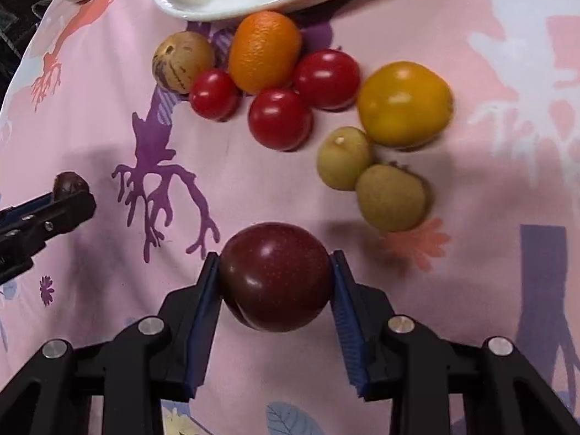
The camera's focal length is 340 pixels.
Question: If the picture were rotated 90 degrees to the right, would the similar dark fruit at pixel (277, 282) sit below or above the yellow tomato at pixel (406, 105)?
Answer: above

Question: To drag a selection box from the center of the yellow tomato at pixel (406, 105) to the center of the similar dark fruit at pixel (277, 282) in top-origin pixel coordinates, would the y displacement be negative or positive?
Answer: positive

